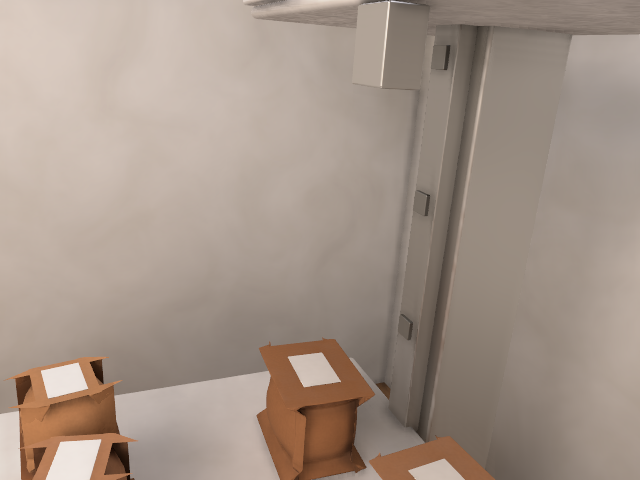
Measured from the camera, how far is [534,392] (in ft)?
6.074

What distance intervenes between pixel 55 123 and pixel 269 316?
116.8cm

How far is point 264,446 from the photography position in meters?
1.295

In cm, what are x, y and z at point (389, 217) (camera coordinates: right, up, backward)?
(32.4, 10.5, -252.8)

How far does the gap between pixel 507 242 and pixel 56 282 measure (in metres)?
1.640

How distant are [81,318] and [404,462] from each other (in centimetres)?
156.5

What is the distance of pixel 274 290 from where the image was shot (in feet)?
7.937

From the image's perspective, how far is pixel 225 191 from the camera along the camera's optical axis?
7.175 ft

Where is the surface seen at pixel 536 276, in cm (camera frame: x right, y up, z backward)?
(72.3, -12.2, -181.0)

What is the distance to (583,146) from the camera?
1.605 m

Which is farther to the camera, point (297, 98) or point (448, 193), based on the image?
point (297, 98)

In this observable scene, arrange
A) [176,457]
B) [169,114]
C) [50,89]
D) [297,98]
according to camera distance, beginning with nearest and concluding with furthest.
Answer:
[176,457]
[50,89]
[169,114]
[297,98]

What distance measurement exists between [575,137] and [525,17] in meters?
0.880

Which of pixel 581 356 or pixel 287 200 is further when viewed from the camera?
pixel 287 200

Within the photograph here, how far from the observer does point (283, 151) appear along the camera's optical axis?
7.304ft

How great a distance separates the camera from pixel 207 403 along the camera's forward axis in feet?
4.718

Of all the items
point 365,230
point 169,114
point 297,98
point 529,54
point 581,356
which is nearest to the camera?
point 529,54

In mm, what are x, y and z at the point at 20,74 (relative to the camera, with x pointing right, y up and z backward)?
(-990, 547, -1792)

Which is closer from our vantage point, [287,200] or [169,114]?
[169,114]

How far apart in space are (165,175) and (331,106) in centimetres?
72.8

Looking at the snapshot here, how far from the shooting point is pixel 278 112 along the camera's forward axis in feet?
7.106

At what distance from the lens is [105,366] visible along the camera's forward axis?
7.318 feet

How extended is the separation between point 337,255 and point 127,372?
40.70 inches
